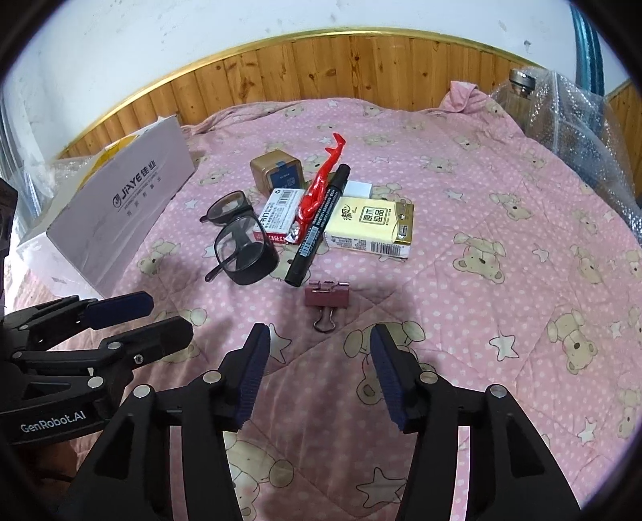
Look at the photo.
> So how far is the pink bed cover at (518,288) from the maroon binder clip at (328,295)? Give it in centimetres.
17.0 centimetres.
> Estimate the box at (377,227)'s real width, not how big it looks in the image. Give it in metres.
0.073 metres.
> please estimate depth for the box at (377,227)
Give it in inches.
8.0 inches.
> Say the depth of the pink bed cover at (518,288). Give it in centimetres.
16.5 centimetres.
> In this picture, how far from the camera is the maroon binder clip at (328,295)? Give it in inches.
7.3 inches.
